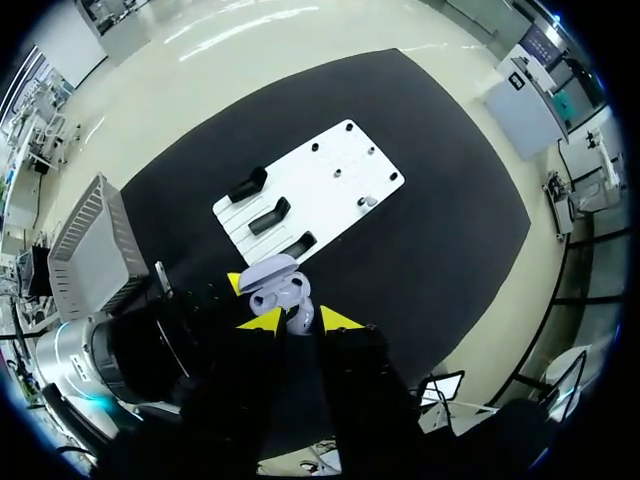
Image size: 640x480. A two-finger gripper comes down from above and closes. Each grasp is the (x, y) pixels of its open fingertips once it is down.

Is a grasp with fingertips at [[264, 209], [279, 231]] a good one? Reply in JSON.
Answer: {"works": true}

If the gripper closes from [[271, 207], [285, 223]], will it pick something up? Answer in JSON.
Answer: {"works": true}

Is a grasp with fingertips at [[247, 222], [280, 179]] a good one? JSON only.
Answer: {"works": false, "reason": "slips"}

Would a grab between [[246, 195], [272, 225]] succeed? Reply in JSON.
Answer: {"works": false, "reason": "finger_hits_object"}

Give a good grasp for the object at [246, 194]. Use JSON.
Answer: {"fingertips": [[240, 178], [265, 202]]}

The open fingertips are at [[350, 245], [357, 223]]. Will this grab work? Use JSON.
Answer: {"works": false, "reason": "misses"}

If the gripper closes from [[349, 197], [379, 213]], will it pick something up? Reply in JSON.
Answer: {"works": true}

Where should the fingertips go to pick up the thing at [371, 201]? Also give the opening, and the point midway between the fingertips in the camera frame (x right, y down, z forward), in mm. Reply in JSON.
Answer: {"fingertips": [[353, 200], [376, 209]], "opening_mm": 40, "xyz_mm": [90, -46, 325]}

